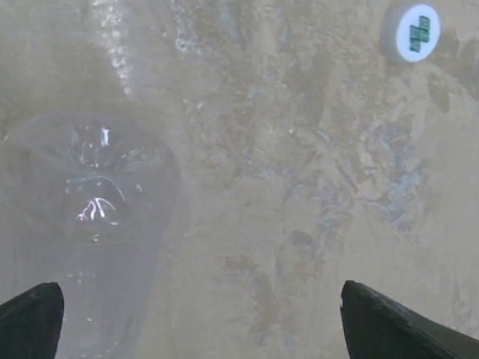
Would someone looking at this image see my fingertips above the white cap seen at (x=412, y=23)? no
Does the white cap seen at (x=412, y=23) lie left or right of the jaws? right
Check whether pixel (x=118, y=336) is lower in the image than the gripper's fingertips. yes
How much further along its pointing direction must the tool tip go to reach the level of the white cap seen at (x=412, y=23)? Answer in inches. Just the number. 6.4
